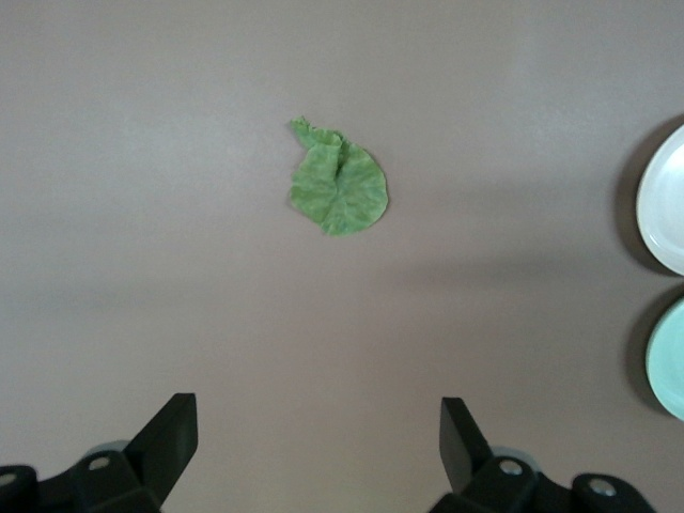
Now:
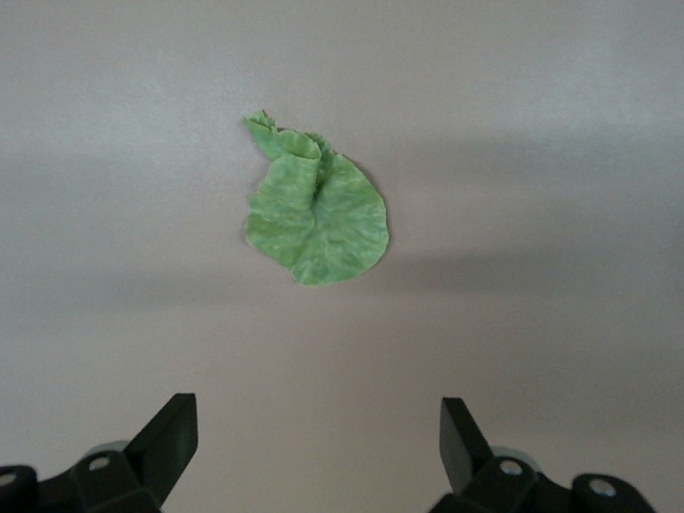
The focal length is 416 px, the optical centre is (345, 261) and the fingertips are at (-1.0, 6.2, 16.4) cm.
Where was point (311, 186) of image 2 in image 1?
[335, 165]
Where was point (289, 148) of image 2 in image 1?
[320, 139]
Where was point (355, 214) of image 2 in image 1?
[364, 184]
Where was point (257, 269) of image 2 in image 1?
[297, 225]
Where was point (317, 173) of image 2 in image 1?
[339, 157]
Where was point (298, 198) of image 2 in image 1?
[326, 172]
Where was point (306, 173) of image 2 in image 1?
[331, 155]
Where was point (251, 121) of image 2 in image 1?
[295, 122]
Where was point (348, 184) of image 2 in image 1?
[360, 162]
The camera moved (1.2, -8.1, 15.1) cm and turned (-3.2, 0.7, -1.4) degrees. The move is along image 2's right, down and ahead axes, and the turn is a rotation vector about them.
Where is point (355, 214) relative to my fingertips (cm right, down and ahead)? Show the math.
Same point in image 1: (364, 184)
Lens distortion: small
Corrected for the turn = (364, 184) rotated by (3.2, -0.7, 1.4) degrees = (361, 160)
Shift in y = 160 - 214 = -54 px
Pixels from centre = 160 - 261 = -101 px
Depth = (focal length × move down - pixels from centre × move ahead) / shift = (416 × (-8.1) - (-101) × 15.1) / (-54) = (-3369.6 - (-1525.1)) / (-54) = -1844.5 / (-54) = 34.2 cm
Right of the camera = (x - centre x) × depth / focal length = (355 - 345) × 34.2 / 416 = 0.8 cm
Down from the camera = (y - centre y) × depth / focal length = (214 - 261) × 34.2 / 416 = -3.9 cm
From the fingertips = (right, down, depth) - fingertips = (0.8, -3.9, 34.2) - (-1.0, 6.2, 16.4) = (1.8, -10.1, 17.8) cm
Between the fingers? no
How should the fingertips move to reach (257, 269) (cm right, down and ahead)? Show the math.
Same point in image 1: (297, 225)
Lens distortion: small
Corrected for the turn = (297, 225) rotated by (3.2, -0.7, 1.4) degrees = (293, 200)
Shift in y = 200 - 269 = -69 px
Pixels from centre = 200 - 261 = -61 px
Depth = (focal length × move down - pixels from centre × move ahead) / shift = (416 × (-8.1) - (-61) × 15.1) / (-69) = (-3369.6 - (-921.1)) / (-69) = -2448.5 / (-69) = 35.5 cm
Right of the camera = (x - centre x) × depth / focal length = (257 - 345) × 35.5 / 416 = -7.5 cm
Down from the camera = (y - centre y) × depth / focal length = (269 - 261) × 35.5 / 416 = 0.7 cm
From the fingertips = (right, down, depth) - fingertips = (-7.5, 0.7, 35.5) - (-1.0, 6.2, 16.4) = (-6.5, -5.5, 19.1) cm
Between the fingers? no
